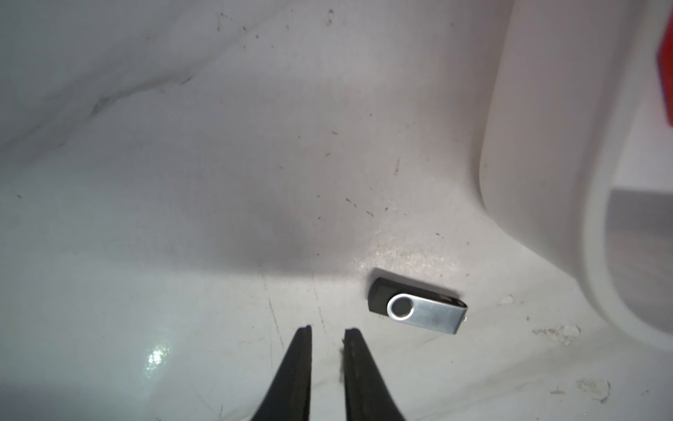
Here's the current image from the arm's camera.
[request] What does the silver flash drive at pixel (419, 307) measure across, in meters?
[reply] 0.019 m.
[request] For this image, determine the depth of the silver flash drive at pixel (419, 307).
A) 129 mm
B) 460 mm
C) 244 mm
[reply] A
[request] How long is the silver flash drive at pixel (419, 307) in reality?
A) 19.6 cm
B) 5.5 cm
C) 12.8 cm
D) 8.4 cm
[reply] B
